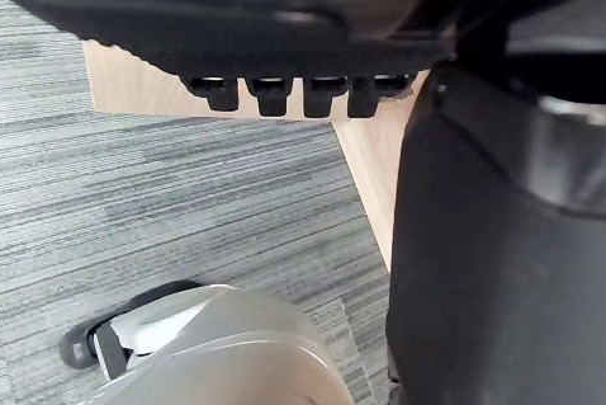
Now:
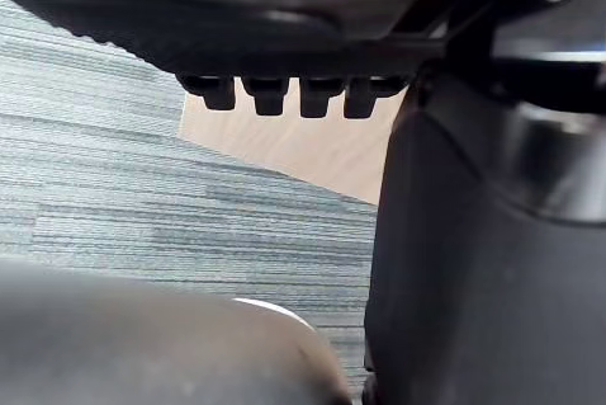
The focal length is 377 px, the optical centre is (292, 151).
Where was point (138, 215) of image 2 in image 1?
[84, 200]
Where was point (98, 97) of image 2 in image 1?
out of view
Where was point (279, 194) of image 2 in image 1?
[217, 137]
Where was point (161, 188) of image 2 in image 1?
[97, 167]
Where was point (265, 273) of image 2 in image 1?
[228, 213]
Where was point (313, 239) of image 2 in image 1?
[263, 168]
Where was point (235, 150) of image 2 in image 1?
[160, 109]
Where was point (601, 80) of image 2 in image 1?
on the gripper
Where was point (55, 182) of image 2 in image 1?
out of view
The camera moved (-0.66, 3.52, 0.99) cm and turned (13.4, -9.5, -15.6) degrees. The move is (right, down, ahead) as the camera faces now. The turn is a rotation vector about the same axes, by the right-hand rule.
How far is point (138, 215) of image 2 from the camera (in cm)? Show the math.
In image 1: (84, 200)
Lens distortion: small
Without the rotation = (84, 200) rotated by (-13.4, 9.5, 15.6) degrees = (136, 237)
Parallax in y = 237 - 215 = 22 px
Pixels from centre = 237 - 151 = 86 px
Depth = (focal length * move down - pixels from centre * move ahead) / parallax = (377 * 3.52 - 86 * 0.99) / 22 = (1327.04 - 85.14) / 22 = 1241.9 / 22 = 56.5 cm
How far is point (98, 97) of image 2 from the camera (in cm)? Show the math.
In image 1: out of view, so can't triangulate
Estimated depth ≈ 59.6 cm
